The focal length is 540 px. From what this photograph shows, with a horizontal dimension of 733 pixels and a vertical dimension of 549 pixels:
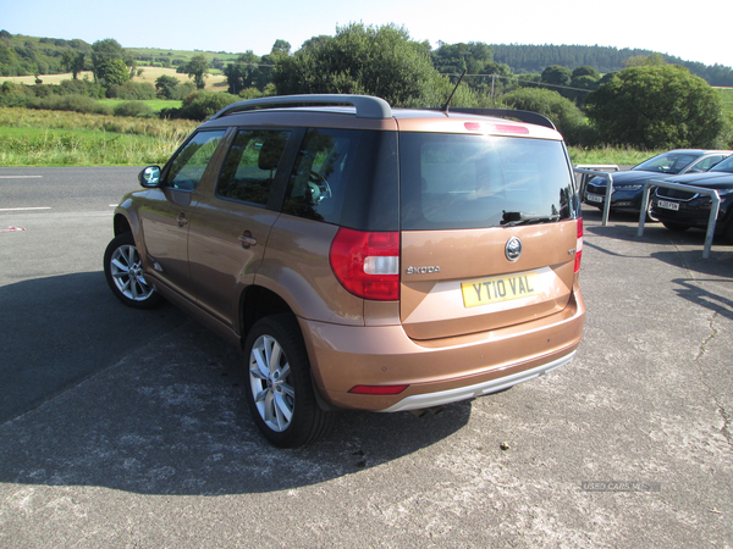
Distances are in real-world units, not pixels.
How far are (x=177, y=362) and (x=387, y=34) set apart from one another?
1242 inches

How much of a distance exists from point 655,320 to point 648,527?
3.43 m

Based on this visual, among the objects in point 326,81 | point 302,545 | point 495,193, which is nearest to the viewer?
point 302,545

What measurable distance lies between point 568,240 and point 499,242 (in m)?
0.66

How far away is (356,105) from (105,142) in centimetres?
2325

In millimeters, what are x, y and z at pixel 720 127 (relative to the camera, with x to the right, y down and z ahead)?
(41728, -17369, 63125)

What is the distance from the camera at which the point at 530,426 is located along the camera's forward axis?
3428mm

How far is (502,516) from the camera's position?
2.57 metres

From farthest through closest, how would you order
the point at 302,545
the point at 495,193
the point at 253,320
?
the point at 253,320, the point at 495,193, the point at 302,545

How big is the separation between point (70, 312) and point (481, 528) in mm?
4279

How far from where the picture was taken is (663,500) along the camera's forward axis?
2.73 m

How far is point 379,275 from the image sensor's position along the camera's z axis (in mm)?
2523

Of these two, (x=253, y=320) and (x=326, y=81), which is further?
(x=326, y=81)

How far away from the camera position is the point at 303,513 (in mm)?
2545

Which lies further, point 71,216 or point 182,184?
point 71,216

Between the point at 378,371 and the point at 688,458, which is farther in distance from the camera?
the point at 688,458

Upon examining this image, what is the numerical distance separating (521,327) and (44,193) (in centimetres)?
1304

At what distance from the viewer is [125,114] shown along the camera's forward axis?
227ft

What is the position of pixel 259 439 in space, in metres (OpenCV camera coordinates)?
(-0.63, 0.98, 3.16)

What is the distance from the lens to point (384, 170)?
2.56m

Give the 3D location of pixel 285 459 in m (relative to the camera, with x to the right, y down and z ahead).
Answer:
(-0.45, 1.03, 2.98)

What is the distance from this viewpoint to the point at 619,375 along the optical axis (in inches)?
166

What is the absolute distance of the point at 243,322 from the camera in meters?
3.42
